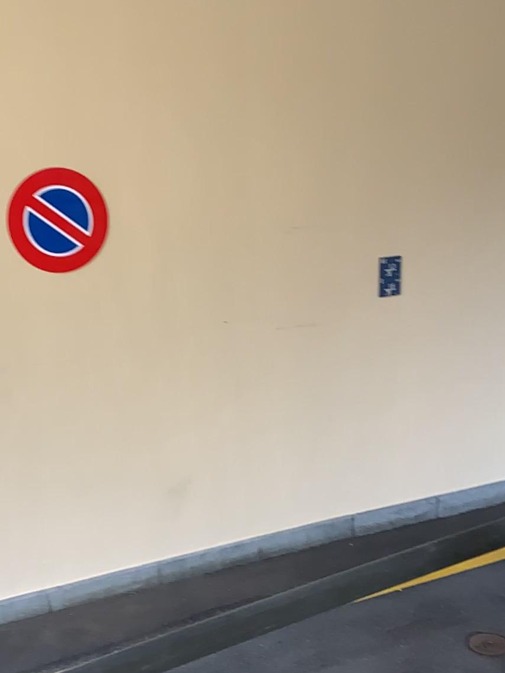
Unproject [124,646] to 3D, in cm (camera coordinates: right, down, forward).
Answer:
(-15, 37, 109)

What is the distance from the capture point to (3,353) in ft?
15.0

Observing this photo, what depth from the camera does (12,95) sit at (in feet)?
14.3

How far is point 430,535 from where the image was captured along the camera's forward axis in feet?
4.38

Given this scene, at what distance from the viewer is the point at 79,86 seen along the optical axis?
177 inches

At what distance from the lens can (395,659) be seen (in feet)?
14.2

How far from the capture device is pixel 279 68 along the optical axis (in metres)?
4.95

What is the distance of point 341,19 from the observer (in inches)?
199

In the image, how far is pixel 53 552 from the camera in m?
4.87

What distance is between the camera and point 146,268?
190 inches

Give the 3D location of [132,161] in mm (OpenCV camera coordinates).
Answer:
(-591, -857, 4694)

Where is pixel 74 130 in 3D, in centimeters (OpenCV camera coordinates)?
(-85, -98, 453)
